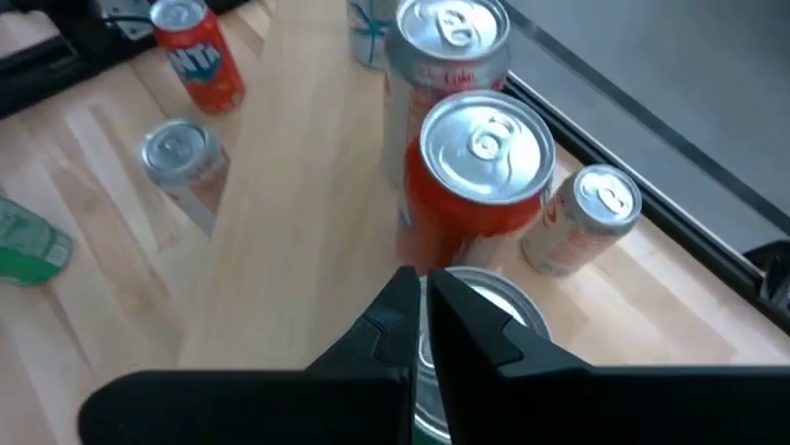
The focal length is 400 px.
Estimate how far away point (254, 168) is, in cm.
29.4
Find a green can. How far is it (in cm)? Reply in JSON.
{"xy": [37, 247], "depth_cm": 36.6}
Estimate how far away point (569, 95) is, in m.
1.628
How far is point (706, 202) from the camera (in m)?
1.440
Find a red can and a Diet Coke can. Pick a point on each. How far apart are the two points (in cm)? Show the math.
Red can: pixel (188, 32), depth ≈ 39.4 cm
Diet Coke can: pixel (594, 208), depth ≈ 31.6 cm
Gap in the image plane ≈ 40.2 cm
Depth gap = 39.4 − 31.6 = 7.8 cm
Total distance = √(gap in the image plane² + depth gap²) = √(40.2² + 7.8²) = 40.9 cm
